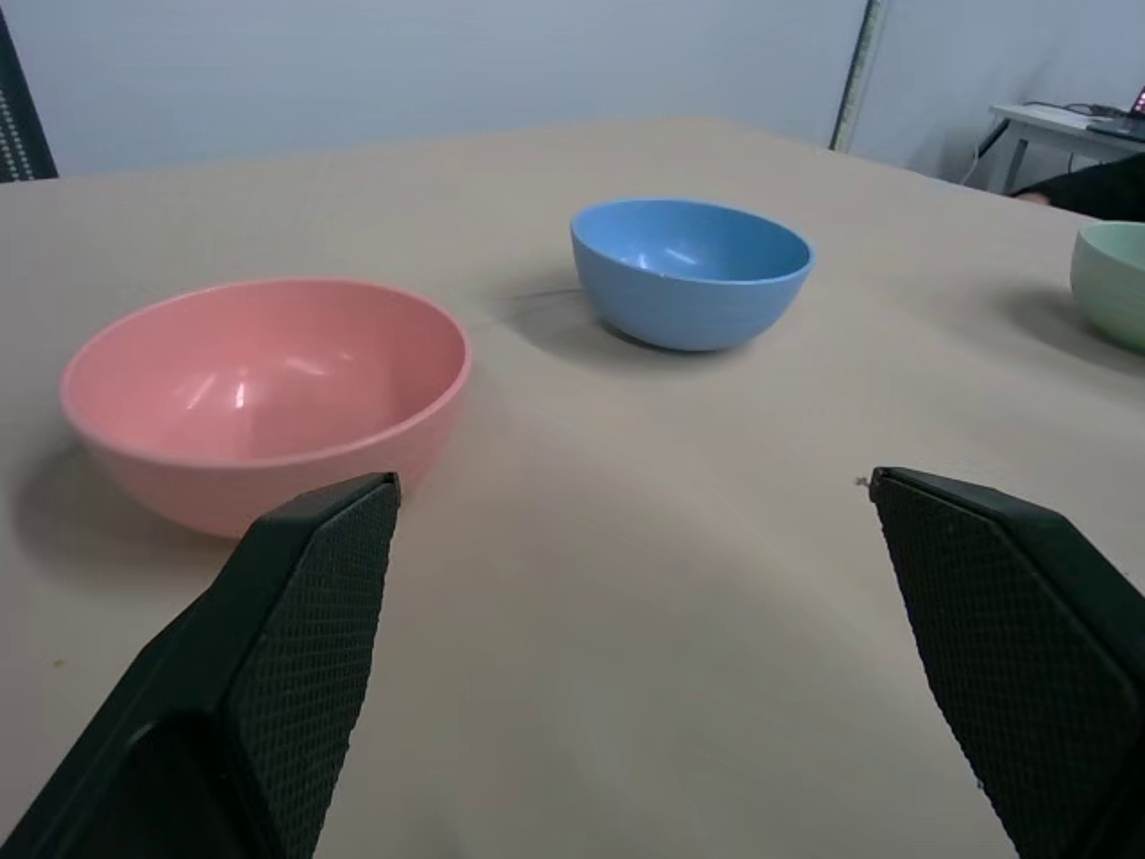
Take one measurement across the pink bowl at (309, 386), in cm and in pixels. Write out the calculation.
Real span ~ 12.8 cm
Edge pixels: (91, 452), (466, 340)
Span in pixels = sqrt((466 - 91)**2 + (452 - 340)**2) = 391 px
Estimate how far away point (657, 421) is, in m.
0.32
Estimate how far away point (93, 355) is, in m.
0.25
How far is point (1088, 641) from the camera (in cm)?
6.1
